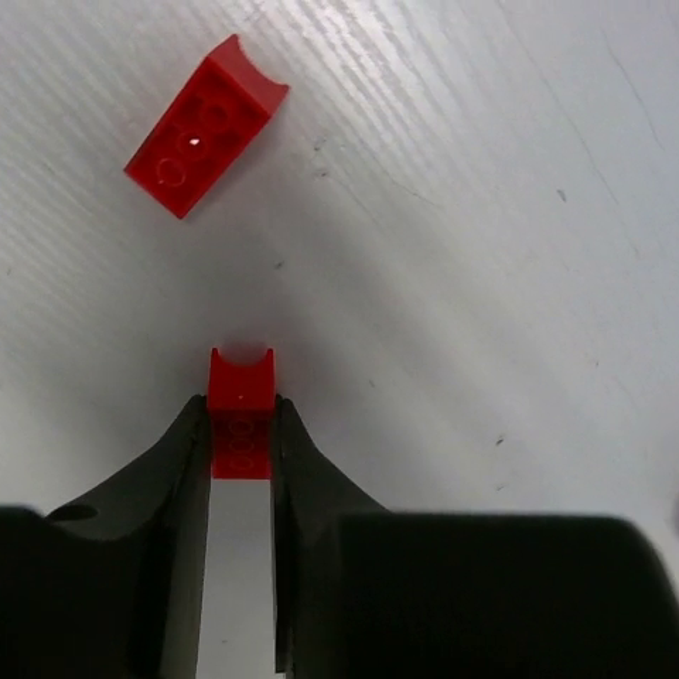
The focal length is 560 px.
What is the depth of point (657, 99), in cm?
12.1
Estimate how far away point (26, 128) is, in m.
0.12
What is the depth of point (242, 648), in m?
0.19
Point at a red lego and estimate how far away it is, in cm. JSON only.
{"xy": [225, 105], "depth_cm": 10.3}
